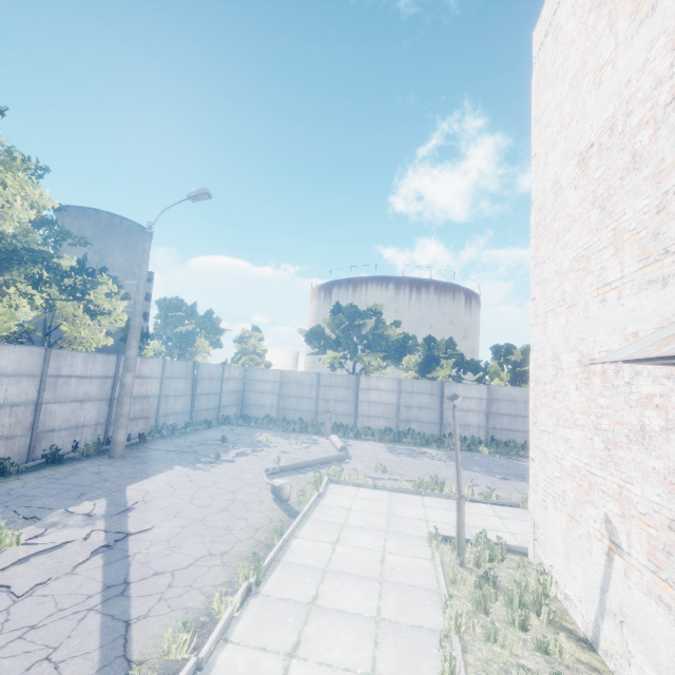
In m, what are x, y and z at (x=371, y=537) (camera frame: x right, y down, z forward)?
(0.77, 4.47, 7.55)

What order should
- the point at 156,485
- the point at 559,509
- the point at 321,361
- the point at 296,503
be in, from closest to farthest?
the point at 559,509 → the point at 296,503 → the point at 156,485 → the point at 321,361

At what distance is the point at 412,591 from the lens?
5.71 metres

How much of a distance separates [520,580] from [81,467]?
40.9 ft

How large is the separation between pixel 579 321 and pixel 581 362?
0.69m

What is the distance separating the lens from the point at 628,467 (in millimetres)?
4238

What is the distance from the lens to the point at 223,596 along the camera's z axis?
205 inches

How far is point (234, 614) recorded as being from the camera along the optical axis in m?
4.82

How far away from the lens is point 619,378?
14.7 feet

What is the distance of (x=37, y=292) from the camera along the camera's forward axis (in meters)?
11.1

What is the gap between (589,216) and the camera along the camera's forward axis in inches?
215

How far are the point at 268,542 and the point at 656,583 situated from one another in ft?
20.0

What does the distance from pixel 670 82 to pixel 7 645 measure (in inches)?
402

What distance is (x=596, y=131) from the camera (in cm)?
538

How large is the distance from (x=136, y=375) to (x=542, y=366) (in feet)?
51.2

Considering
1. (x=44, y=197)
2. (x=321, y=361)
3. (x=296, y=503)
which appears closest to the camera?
(x=296, y=503)

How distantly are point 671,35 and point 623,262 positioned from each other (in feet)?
8.38

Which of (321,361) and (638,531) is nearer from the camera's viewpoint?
(638,531)

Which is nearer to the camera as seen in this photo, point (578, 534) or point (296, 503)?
point (578, 534)

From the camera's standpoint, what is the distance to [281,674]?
3943 mm

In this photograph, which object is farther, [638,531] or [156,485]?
[156,485]

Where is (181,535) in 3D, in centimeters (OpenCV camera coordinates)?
(-323, 411, 701)

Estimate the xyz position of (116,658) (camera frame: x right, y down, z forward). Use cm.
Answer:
(-261, 380, 399)
